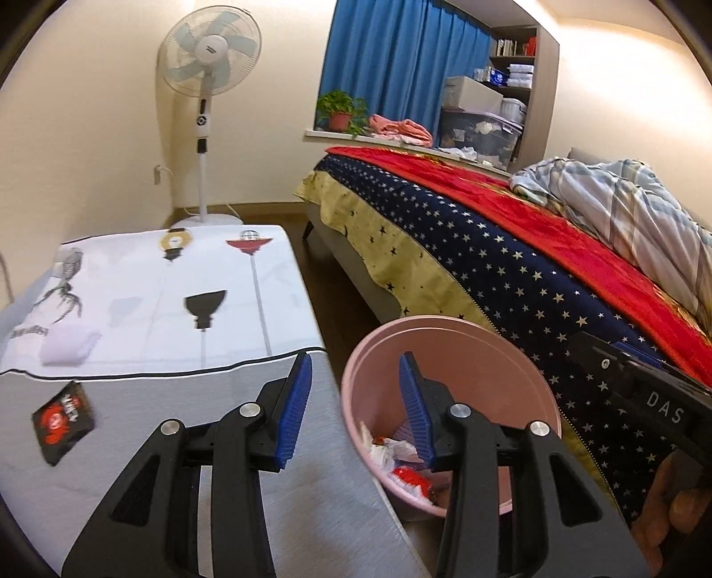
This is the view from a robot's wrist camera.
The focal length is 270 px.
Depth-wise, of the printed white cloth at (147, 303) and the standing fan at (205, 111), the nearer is the printed white cloth.
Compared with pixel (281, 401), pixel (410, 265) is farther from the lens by 40.9 cm.
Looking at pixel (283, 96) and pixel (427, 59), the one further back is pixel (427, 59).
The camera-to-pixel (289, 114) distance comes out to 120.4 cm.
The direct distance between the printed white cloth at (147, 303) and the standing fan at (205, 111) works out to 106.5 cm.
